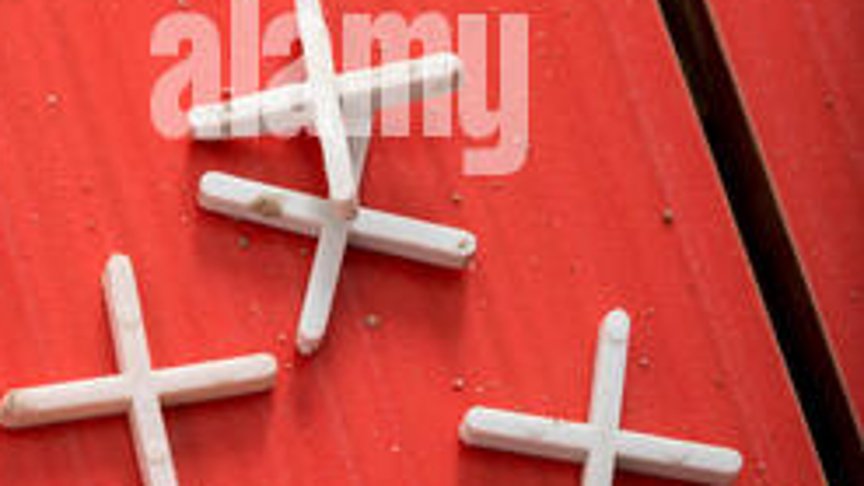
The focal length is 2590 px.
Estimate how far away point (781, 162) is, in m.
0.256
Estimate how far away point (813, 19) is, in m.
0.262
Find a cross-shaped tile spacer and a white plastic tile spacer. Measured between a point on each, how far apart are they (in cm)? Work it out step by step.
Cross-shaped tile spacer: at (599, 445), depth ≈ 24.1 cm
White plastic tile spacer: at (138, 389), depth ≈ 23.6 cm
Difference across the image ≈ 4.3 cm
Depth difference = 24.1 - 23.6 = 0.5 cm
Distance = sqrt(difference across the image^2 + depth difference^2) = sqrt(4.3^2 + 0.5^2) = 4.3 cm
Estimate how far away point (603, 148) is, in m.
0.253
